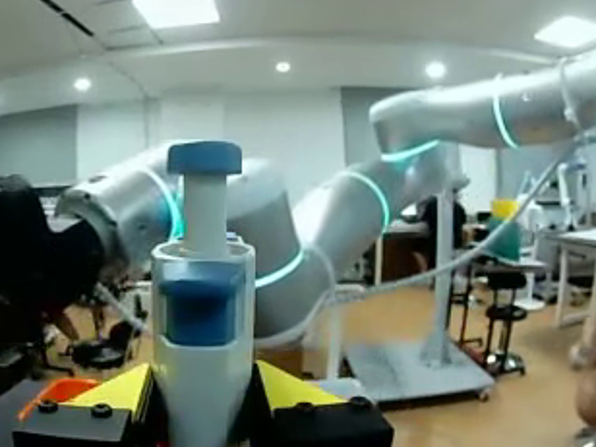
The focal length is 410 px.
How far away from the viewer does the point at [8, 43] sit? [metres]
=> 2.75 metres.
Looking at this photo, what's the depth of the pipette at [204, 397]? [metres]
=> 0.09 metres.
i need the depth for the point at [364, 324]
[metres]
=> 3.57 metres.
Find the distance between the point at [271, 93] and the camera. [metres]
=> 5.26 metres.
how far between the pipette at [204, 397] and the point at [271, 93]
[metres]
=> 5.47 metres.
